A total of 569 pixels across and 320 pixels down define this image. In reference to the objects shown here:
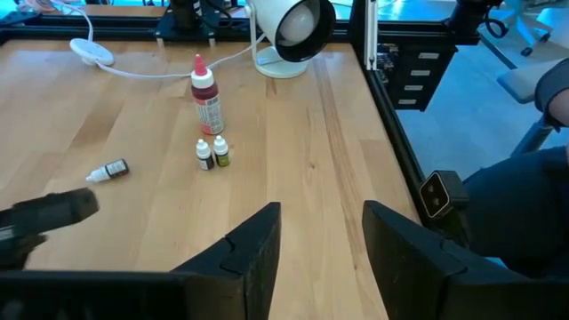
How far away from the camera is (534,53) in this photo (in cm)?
205.0

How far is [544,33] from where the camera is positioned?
7.167 feet

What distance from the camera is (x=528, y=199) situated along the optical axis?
0.567 meters

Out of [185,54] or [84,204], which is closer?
[84,204]

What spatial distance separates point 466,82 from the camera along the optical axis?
6.060 feet

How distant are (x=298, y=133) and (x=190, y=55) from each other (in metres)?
0.308

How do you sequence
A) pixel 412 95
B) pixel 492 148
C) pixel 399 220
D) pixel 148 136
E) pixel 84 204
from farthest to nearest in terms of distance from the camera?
pixel 492 148
pixel 412 95
pixel 148 136
pixel 84 204
pixel 399 220

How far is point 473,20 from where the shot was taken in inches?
24.71

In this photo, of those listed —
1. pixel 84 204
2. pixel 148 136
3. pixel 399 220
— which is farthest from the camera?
pixel 148 136

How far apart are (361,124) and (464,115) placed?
1471 mm

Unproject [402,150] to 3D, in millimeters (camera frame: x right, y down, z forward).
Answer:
(174, -19, 434)

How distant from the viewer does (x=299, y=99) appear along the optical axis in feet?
1.669

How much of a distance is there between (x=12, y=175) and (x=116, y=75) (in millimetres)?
242

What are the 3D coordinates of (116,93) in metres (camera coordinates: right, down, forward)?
(-0.297, -0.120, 0.495)

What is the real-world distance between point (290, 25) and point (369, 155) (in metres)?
0.236

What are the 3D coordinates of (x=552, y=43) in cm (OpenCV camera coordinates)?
(198.6, -89.8, 213.7)

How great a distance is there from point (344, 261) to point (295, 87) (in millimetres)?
331

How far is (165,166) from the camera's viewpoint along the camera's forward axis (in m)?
0.396

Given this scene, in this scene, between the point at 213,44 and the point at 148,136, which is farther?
the point at 213,44

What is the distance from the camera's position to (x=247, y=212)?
0.355 m

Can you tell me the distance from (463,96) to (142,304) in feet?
6.822

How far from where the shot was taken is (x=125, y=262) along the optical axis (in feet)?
1.009
